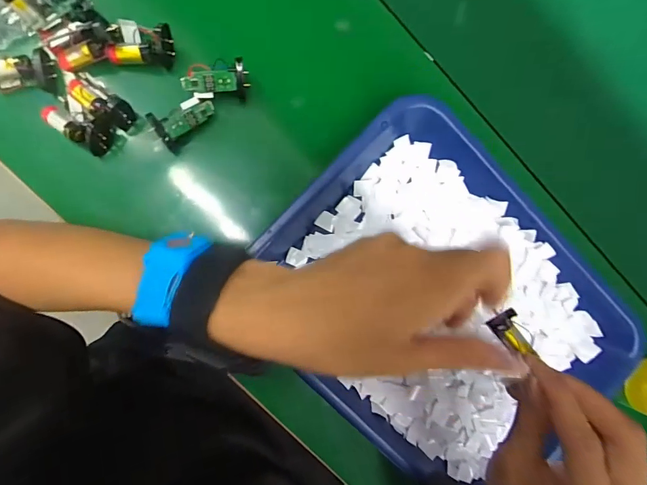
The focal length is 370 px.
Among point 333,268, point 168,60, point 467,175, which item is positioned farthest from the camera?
point 467,175

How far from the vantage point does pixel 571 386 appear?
0.222 m

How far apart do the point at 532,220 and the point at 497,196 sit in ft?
0.134

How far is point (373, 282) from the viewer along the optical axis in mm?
202

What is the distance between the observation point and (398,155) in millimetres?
352

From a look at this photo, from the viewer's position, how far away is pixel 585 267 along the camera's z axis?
36.0 centimetres

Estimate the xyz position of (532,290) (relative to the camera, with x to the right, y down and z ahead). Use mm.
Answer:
(196, 45, 362)

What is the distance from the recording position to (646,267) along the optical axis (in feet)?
2.100

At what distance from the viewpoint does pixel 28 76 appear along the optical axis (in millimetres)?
290

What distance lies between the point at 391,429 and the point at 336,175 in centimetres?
23.3

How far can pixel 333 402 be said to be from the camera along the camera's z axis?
1.050 feet

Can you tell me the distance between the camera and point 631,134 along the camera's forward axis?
0.418 meters

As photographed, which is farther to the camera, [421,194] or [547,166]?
[547,166]

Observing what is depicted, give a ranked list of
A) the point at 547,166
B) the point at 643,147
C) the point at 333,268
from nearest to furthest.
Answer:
1. the point at 333,268
2. the point at 643,147
3. the point at 547,166

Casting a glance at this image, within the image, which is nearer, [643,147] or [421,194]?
[421,194]

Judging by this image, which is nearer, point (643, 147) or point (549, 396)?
point (549, 396)

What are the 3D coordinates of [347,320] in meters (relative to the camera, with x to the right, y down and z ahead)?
(0.013, 0.042, 0.205)

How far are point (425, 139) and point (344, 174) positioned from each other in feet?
0.273

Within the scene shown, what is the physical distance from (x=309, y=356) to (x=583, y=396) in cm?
15.8

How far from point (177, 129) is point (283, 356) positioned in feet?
0.683

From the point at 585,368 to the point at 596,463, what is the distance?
0.713 feet

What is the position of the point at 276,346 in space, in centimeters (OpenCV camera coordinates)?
(-2.6, 5.7, 20.6)

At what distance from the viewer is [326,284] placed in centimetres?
21.0
